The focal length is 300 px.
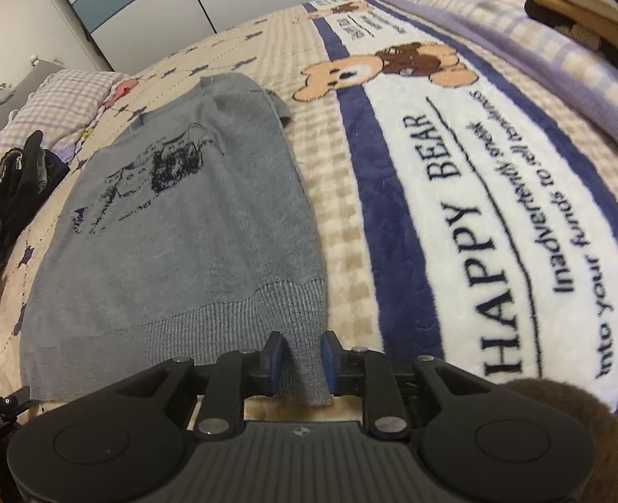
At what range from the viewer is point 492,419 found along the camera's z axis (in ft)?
0.165

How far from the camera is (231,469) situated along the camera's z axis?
42 mm

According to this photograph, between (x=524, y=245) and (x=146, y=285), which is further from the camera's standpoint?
(x=146, y=285)

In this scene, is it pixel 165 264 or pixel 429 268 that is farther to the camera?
pixel 165 264

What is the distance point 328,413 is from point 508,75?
40.0cm

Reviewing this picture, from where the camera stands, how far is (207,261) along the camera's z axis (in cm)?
22.1

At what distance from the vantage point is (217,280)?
0.207 m

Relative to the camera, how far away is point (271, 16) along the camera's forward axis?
0.906 meters

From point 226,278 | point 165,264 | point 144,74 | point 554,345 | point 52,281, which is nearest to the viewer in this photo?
point 554,345

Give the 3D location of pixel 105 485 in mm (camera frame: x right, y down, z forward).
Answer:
(-35, 39, 30)

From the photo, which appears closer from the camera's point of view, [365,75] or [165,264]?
[165,264]

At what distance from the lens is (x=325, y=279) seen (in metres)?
0.183

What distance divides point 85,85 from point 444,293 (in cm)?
134.4

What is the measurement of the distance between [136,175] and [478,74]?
1.525ft

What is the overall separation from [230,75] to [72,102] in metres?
0.832

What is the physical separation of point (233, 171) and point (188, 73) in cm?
64.5

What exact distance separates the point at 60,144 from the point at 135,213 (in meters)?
0.780

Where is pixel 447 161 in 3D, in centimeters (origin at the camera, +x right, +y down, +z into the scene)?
(10.7, -7.0, 20.7)

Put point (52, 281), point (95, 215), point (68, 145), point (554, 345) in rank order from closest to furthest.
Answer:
point (554, 345) < point (52, 281) < point (95, 215) < point (68, 145)

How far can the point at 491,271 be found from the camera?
150mm

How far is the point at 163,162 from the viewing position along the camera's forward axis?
1.162ft

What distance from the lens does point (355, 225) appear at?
0.664 feet

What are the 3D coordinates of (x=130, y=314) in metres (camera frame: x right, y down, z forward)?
(-0.147, 0.051, 0.212)
